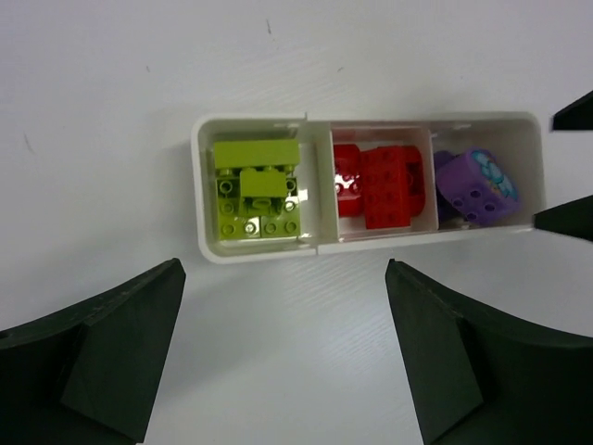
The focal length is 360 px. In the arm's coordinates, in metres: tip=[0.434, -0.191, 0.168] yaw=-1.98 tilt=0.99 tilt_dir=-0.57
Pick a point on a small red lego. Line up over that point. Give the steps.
Small red lego: pixel (346, 155)
Where the gripper would land: (256, 264)
Offset right in the picture: about 0.077 m
Offset up in the picture: about 0.087 m
Picture right, in the arm's axes = (cos(yaw), sin(yaw)) = (cos(-1.98), sin(-1.98)) = (-0.398, -0.917)
Picture up, in the arm's axes = (-sin(yaw), cos(yaw)) = (0.917, -0.398)
Move = offset right * picture right + offset up * picture up = 0.077 * (-0.398, -0.917) + 0.087 * (0.917, -0.398) = (0.049, -0.105) m
Goal = tip + move = (0.434, -0.191) + (0.049, -0.105) = (0.483, -0.296) m
Length of the move = sqrt(0.049^2 + (-0.105)^2) = 0.116 m
Lined up to begin with (within 0.02 m)? 0.116 >= 0.02, so no
